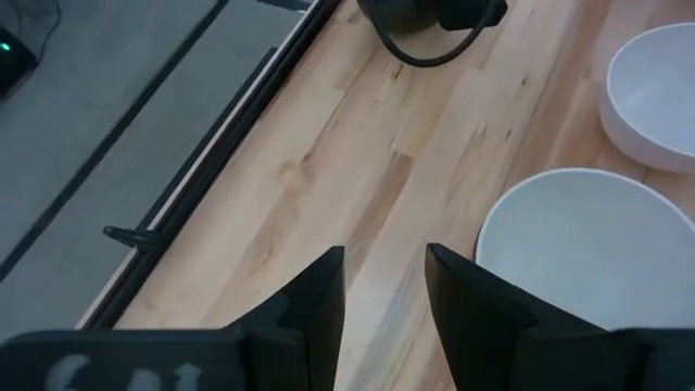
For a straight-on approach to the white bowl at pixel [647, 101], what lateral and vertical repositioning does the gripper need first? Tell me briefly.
0.314 m right and 0.026 m up, roughly.
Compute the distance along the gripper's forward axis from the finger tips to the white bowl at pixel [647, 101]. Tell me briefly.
0.299 m ahead.
